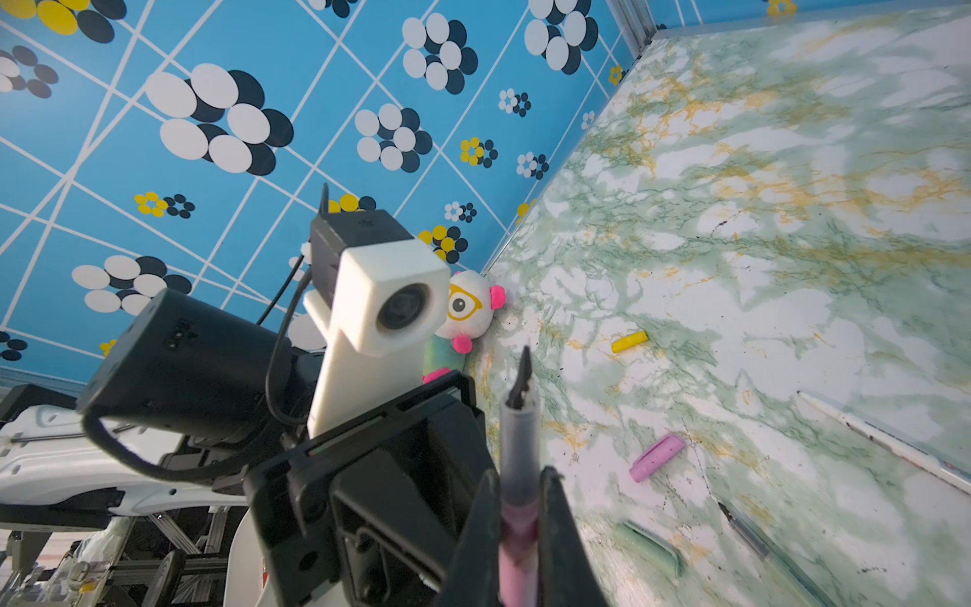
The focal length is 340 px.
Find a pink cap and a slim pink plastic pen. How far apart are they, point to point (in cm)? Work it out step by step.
Pink cap: at (669, 445), depth ≈ 30.7 cm
Slim pink plastic pen: at (521, 416), depth ≈ 8.2 cm
Difference across the image ≈ 17.5 cm
Depth difference = 30.7 - 8.2 = 22.5 cm
Total distance = sqrt(difference across the image^2 + depth difference^2) = sqrt(17.5^2 + 22.5^2) = 28.5 cm
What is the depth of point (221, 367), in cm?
15.5
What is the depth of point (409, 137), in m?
0.544
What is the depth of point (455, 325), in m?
0.516
